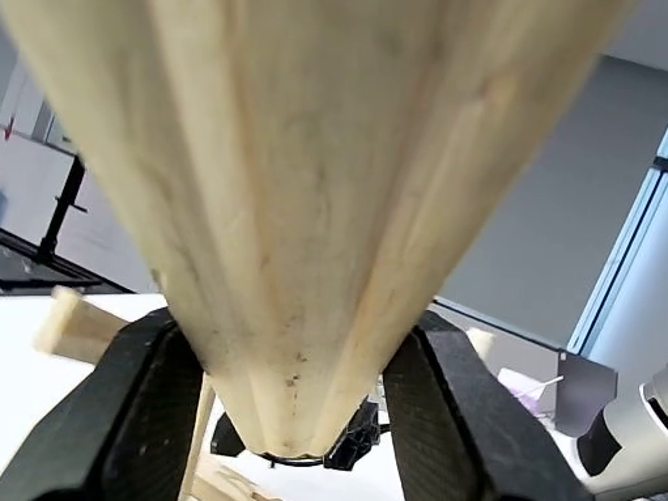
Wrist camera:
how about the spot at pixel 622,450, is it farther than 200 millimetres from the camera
Yes
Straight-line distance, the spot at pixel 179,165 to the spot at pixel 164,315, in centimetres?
4.4 centimetres
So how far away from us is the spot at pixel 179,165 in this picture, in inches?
1.6 inches
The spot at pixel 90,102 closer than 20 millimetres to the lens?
No
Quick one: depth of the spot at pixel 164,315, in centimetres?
7.5 centimetres
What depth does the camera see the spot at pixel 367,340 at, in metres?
0.068 metres
